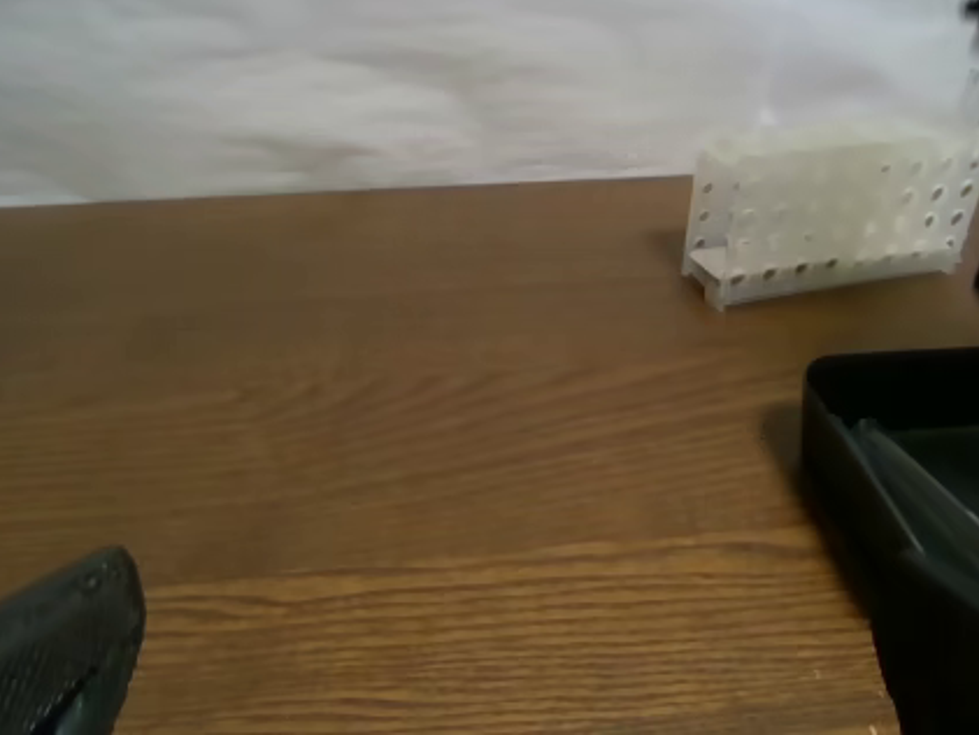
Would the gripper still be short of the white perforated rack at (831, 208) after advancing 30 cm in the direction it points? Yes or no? yes
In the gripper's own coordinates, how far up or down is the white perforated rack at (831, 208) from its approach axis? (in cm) For the arm to point straight at the white perforated rack at (831, 208), its up/down shift in the gripper frame is 6.3 cm down.
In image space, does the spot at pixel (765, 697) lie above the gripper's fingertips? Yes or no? No.
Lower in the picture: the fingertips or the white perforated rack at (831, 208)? The fingertips are lower in the picture.
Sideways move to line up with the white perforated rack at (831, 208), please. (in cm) I need to move sideways to line up with the white perforated rack at (831, 208), and the move is 18.2 cm to the right.
